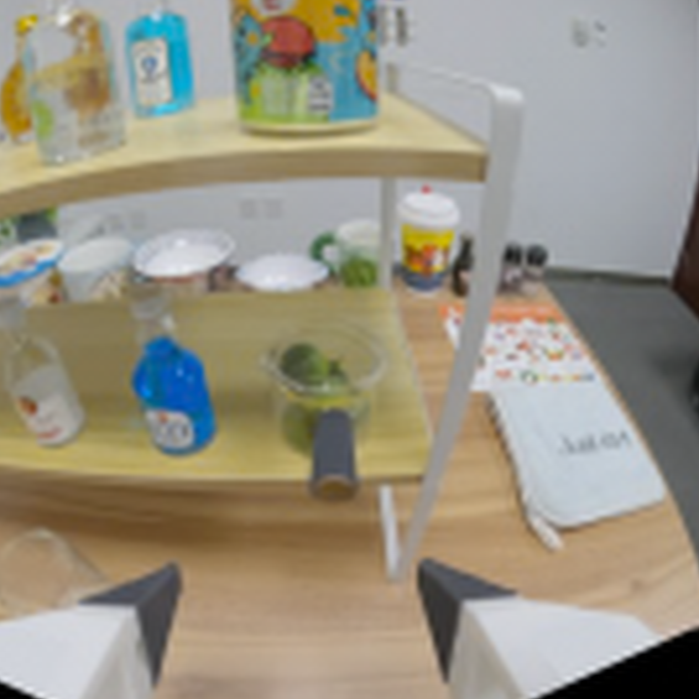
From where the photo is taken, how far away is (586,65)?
1630mm

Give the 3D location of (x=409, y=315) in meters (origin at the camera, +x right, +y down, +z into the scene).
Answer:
(0.088, -0.049, 0.655)

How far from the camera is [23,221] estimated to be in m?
1.10

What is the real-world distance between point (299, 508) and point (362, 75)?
1.175ft

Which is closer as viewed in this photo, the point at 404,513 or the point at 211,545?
the point at 211,545

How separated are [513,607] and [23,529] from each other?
1.483 feet

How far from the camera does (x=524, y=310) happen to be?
0.68 meters

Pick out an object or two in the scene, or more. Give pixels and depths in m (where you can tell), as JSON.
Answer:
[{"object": "wooden table", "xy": [289, 665], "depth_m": 0.281}, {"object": "glass bowl", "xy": [320, 378]}, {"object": "tall yellow can", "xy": [305, 13], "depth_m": 0.117}, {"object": "label", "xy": [39, 393], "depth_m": 0.213}, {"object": "clear bottle", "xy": [75, 59]}, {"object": "small yellow jar", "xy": [425, 247], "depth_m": 0.637}]

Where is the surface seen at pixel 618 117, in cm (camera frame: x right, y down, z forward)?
(143.0, -116.9, 179.1)

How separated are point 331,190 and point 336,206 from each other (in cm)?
8.1

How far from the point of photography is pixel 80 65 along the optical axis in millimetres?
123

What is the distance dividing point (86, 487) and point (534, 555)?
1.444ft

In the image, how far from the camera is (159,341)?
8.39 inches

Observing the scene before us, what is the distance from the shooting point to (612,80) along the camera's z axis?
1670 millimetres

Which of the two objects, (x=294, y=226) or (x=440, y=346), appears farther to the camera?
(x=294, y=226)

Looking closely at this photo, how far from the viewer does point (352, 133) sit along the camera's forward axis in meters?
0.16

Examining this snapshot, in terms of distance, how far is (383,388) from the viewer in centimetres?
29.9

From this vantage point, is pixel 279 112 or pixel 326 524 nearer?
pixel 279 112
